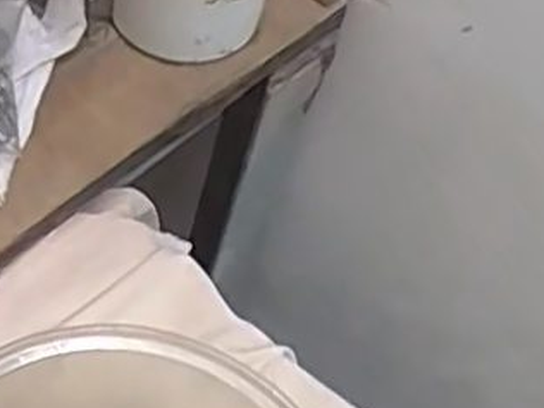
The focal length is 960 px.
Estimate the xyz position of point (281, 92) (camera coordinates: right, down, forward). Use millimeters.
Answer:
(3, -56, 500)

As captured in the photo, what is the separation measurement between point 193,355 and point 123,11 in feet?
0.629

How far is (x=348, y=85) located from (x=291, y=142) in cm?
5.4

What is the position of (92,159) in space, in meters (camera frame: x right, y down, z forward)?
(-0.077, -0.019, 0.409)

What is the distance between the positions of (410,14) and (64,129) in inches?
7.02

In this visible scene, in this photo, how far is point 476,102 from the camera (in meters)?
0.500

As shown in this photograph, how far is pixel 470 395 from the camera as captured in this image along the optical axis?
2.095 ft

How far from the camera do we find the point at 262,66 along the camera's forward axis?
1.510ft

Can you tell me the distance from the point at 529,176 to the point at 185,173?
0.233 metres

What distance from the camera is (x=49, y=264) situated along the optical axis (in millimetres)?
404

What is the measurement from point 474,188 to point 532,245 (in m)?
0.041

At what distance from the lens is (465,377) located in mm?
635

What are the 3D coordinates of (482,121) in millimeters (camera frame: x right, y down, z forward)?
(98, -40, 506)

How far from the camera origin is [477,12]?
46.2 cm

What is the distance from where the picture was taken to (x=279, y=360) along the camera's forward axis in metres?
0.411

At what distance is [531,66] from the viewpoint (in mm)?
460

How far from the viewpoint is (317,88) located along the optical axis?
53.9 centimetres
